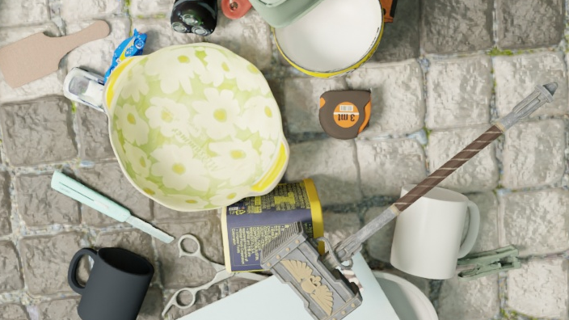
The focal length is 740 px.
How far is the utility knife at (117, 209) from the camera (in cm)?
89.8
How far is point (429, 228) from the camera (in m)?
0.827
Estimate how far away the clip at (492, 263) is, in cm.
88.9
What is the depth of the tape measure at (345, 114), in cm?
85.8
